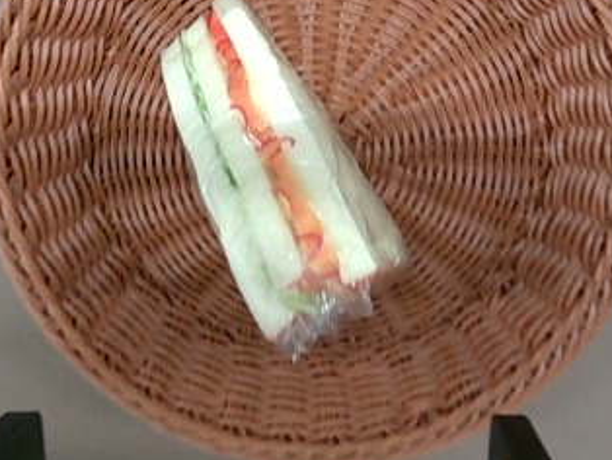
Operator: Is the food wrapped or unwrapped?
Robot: It is wrapped in clear plastic.
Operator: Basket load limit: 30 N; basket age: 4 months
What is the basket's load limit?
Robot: 30 N
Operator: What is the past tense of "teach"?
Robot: The past tense of "teach" is "taught".
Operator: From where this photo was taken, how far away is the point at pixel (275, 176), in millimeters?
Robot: around 278 millimetres
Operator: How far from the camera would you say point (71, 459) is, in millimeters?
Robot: around 433 millimetres
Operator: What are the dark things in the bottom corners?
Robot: The gripper's fingertips
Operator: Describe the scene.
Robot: A sandwich on white bread, with orange-red and green fillings, lies in a round brown woven basket. The basket rests on a grey surface, and two dark gripper tips show at the bottom corners.
